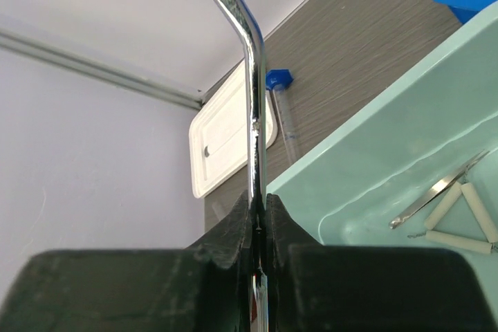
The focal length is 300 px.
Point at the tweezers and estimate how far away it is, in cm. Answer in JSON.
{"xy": [440, 186], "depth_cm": 30.0}
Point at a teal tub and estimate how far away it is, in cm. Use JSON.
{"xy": [471, 103], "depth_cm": 22.9}
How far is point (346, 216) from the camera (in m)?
0.36
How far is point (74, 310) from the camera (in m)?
0.03
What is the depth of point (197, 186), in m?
0.69
